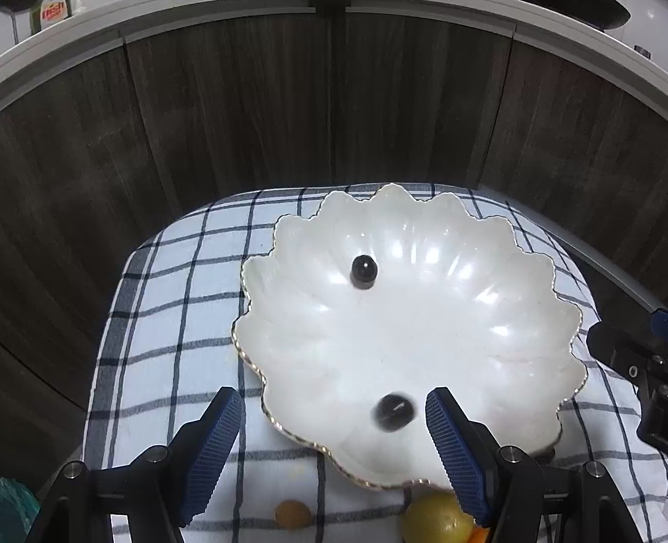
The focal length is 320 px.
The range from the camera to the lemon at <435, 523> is 13 centimeters.
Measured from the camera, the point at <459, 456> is 7 centimeters away.
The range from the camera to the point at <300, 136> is 68 centimeters.
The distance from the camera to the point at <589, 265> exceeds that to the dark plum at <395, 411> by 27 centimeters.
